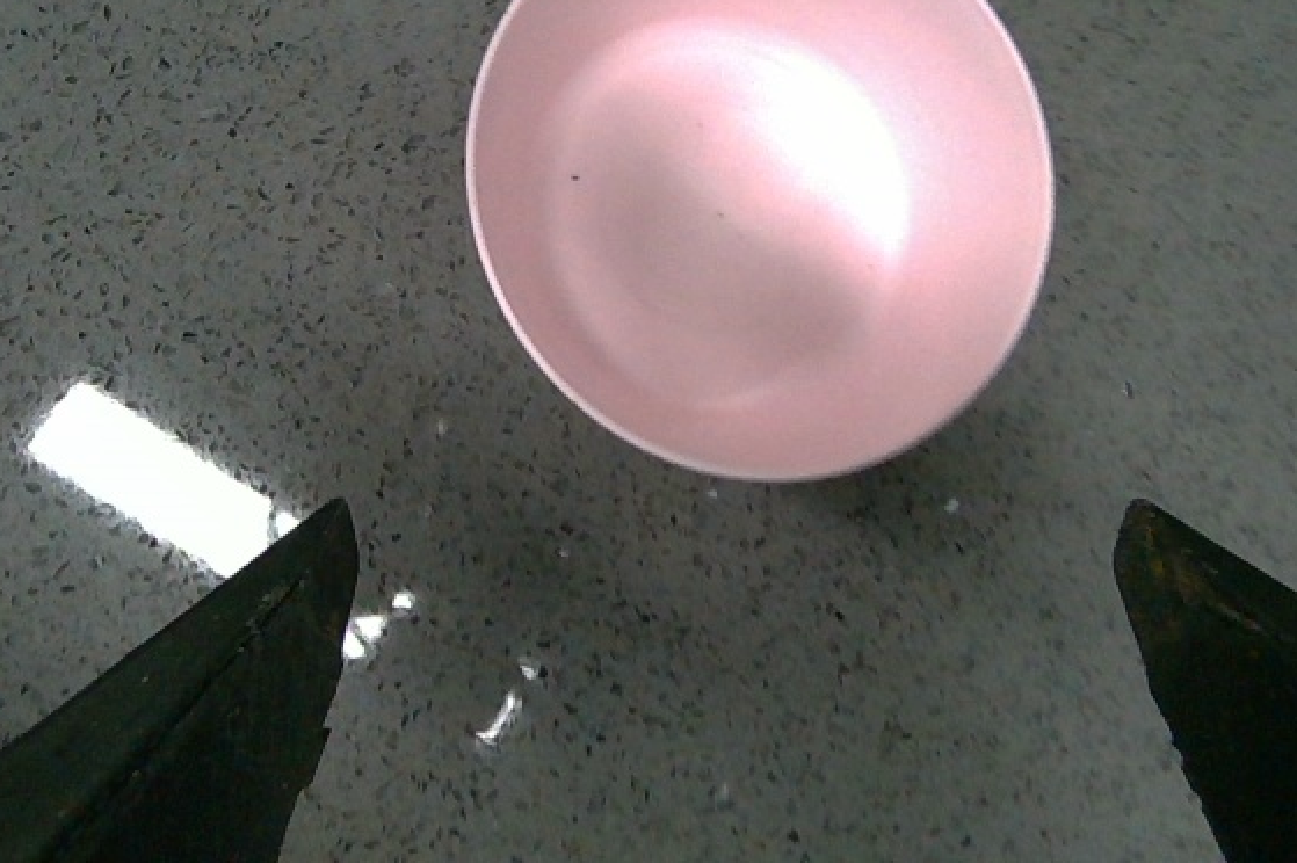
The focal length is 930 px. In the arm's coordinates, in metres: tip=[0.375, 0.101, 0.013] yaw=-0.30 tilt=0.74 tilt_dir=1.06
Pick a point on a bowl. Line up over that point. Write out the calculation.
Bowl: at (759, 177)
Going straight down, the gripper lands at: (576, 511)
Offset right in the picture ≈ 0.042 m
Offset up in the picture ≈ 0.082 m
Picture right, in the arm's axes = (cos(yaw), sin(yaw)) = (cos(-0.30), sin(-0.30)) = (0.955, -0.296)
Picture up, in the arm's axes = (-sin(yaw), cos(yaw)) = (0.296, 0.955)
Move = offset right * picture right + offset up * picture up = 0.042 * (0.955, -0.296) + 0.082 * (0.296, 0.955) = (0.064, 0.066) m
Target = tip + move = (0.375, 0.101) + (0.064, 0.066) = (0.439, 0.167) m
Distance to move = sqrt(0.064^2 + 0.066^2) = 0.092 m
Lined up before moving (within 0.02 m)? 0.092 >= 0.02, so no
